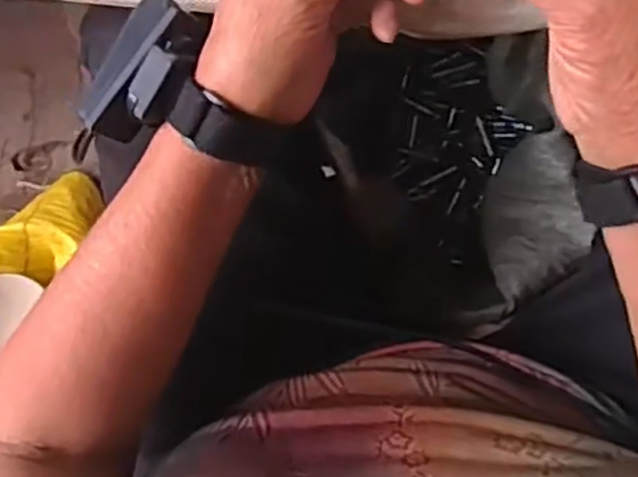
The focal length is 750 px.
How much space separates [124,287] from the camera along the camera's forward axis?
0.351 metres

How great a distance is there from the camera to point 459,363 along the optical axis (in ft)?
1.407

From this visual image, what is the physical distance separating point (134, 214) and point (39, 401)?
100mm

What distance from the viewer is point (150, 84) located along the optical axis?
12.98 inches

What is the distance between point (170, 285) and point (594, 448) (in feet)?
0.696

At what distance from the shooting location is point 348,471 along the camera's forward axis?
0.337 meters

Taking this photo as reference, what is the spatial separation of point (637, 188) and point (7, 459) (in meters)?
0.305

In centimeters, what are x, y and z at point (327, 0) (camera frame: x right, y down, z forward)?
(0.4, -10.2, 31.5)

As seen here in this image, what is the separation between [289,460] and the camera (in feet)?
1.106

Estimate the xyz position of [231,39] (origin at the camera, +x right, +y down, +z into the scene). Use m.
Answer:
(-0.038, -0.086, 0.319)

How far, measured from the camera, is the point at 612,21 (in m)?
0.287

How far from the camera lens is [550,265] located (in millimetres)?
585

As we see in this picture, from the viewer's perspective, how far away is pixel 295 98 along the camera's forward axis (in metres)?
0.341

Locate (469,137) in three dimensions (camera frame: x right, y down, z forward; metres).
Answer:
(0.143, -0.097, 0.707)

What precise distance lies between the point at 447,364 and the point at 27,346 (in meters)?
0.225

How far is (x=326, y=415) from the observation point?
366mm
